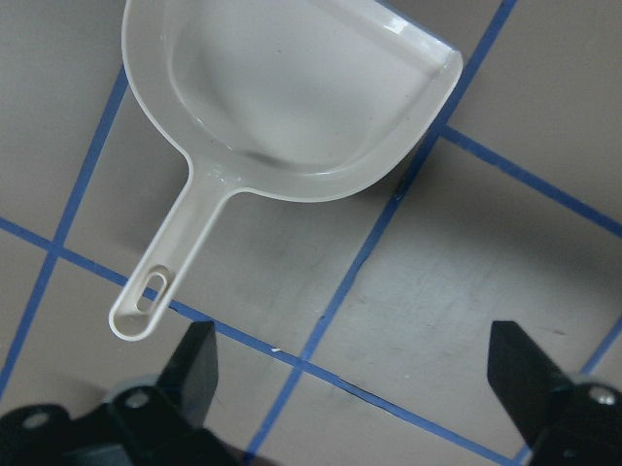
> quick q: pixel (204, 77) under 0.23 meters from the cam?
Options: No | Yes
No
> If I'm looking through this camera, how far away is pixel (85, 388)?
Options: 0.581 meters | 0.267 meters | 0.394 meters
0.394 meters
> what depth is pixel (306, 305) at
Options: 1.427 meters | 0.393 meters | 0.206 meters | 0.749 meters
0.393 meters
> Between pixel (97, 282) and pixel (115, 50), what's the distance?
Options: 0.194 meters | 0.310 meters | 0.076 meters | 0.121 meters
0.194 meters
